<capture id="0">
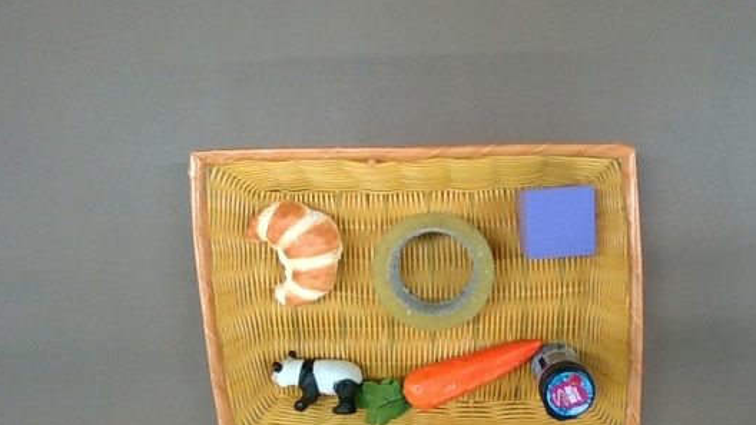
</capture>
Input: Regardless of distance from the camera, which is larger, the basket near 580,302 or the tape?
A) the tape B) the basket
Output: B)
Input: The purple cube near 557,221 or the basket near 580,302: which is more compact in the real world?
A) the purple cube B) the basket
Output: A)
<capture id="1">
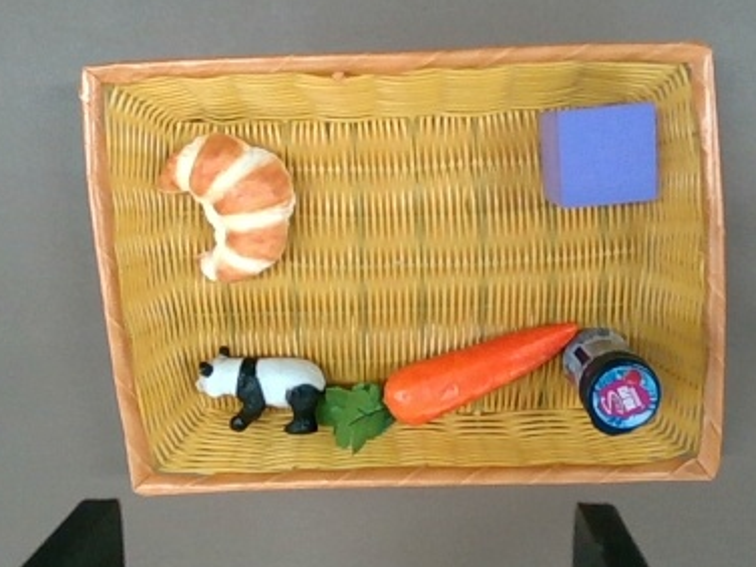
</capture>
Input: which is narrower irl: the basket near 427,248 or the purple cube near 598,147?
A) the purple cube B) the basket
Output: A)
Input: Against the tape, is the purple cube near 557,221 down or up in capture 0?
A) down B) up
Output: B)
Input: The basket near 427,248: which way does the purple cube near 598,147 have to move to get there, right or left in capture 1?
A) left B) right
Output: A)
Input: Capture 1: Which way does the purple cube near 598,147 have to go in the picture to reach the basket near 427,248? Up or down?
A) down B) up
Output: A)
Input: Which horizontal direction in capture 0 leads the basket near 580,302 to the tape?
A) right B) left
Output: B)
